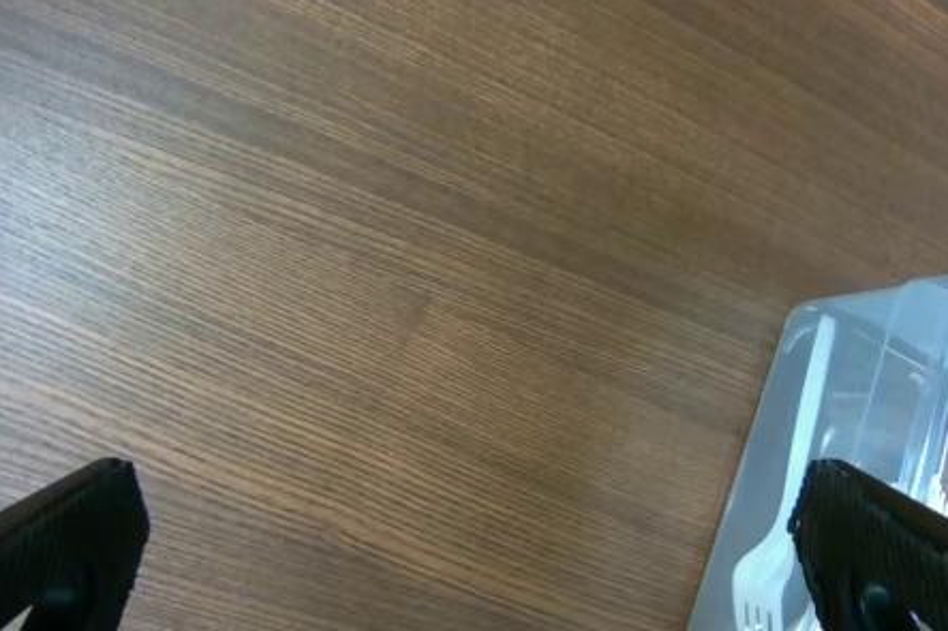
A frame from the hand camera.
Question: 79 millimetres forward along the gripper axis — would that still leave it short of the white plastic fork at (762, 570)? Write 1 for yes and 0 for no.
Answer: 1

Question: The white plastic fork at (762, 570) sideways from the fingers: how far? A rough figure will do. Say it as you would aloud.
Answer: one hundred twenty-nine millimetres right

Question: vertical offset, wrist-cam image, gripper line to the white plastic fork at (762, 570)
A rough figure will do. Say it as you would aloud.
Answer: one hundred ninety-five millimetres down

